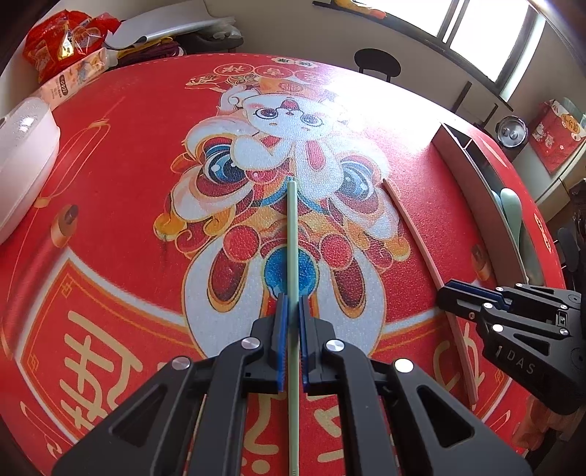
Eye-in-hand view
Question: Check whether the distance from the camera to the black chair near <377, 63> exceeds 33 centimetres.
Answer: Yes

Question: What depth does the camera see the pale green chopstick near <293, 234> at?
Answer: 15.3 centimetres

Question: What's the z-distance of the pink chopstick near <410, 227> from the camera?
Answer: 17.9 centimetres

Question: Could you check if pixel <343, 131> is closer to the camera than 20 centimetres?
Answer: No

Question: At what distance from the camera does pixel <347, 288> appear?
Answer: 14.4 centimetres

